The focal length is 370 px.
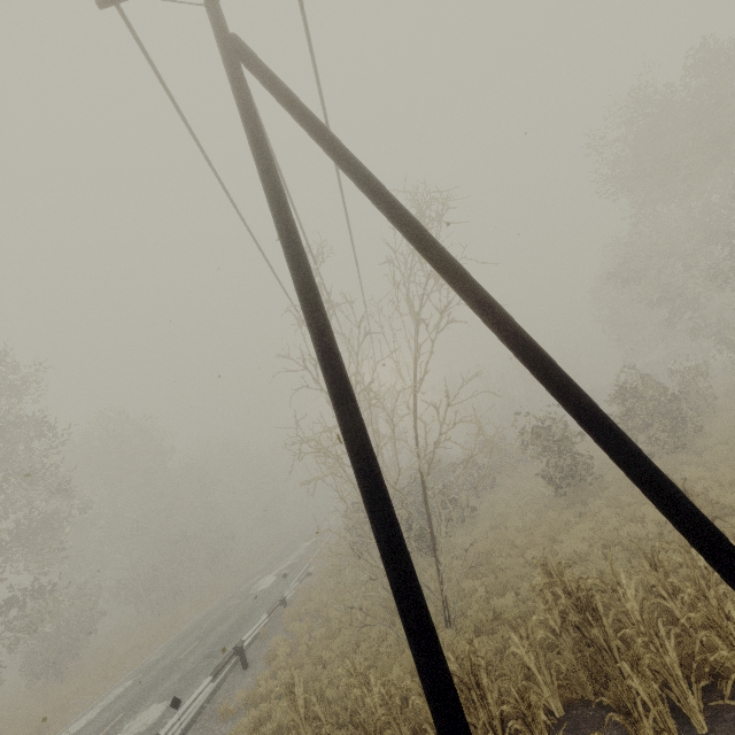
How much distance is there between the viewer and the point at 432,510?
18953 millimetres

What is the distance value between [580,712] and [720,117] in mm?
24499

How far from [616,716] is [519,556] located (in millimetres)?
8336

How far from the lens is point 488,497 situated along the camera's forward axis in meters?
21.8

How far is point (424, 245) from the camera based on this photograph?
156 inches

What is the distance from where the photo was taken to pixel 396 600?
3.23 meters

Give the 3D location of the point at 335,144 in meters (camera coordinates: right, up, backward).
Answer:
(-0.37, 2.63, -4.32)

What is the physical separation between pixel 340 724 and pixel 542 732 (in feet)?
16.3

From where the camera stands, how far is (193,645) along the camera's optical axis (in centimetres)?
1716

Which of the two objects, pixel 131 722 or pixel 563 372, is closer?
pixel 563 372

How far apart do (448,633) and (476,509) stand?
1104cm

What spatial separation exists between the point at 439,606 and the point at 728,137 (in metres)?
23.2

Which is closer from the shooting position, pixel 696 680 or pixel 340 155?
pixel 340 155

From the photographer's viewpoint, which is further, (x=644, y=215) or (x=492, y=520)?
(x=644, y=215)

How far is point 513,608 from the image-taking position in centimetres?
938

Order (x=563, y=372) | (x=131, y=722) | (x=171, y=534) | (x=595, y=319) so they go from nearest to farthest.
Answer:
(x=563, y=372) → (x=131, y=722) → (x=171, y=534) → (x=595, y=319)

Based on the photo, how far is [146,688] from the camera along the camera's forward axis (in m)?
14.2

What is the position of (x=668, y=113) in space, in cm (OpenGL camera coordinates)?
(1532, 1292, -1867)

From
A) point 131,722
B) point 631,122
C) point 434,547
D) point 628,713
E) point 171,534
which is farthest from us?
point 171,534

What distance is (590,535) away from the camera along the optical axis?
37.0ft

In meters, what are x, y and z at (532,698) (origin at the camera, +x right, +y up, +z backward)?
(2.31, -4.65, -5.16)
